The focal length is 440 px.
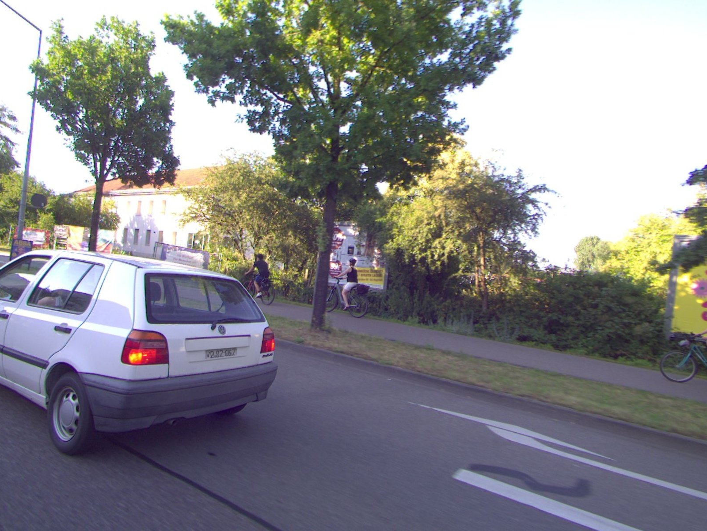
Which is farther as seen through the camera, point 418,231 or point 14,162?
point 14,162

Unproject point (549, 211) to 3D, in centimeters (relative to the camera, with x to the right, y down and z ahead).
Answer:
(642, -170, 1432)

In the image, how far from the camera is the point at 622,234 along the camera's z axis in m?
21.8

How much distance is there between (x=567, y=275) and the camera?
51.9ft

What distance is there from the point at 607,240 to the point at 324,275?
1847cm

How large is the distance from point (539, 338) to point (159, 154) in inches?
545

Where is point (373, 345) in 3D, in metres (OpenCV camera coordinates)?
(0.42, 1.66, 9.34)

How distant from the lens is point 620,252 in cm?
2153

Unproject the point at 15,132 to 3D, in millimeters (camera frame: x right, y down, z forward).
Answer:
(-44889, -16971, 58445)

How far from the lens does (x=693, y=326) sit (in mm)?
12247

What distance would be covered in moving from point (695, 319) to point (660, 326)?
2.88 feet

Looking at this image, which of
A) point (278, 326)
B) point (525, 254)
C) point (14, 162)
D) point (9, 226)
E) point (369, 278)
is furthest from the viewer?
point (14, 162)

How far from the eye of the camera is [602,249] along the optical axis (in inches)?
855

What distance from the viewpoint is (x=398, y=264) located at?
1687 centimetres

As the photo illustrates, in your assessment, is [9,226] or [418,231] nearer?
[418,231]

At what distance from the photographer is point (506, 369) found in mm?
8526

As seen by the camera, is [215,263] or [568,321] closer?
[568,321]

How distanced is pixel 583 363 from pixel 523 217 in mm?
4713

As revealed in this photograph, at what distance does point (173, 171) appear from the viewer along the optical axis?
1658 centimetres

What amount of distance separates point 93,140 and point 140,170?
2366 millimetres

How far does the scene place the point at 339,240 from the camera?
19.7 meters

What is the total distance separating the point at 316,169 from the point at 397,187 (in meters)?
2.07

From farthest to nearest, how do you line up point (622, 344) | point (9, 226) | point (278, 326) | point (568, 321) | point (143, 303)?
point (9, 226), point (568, 321), point (622, 344), point (278, 326), point (143, 303)
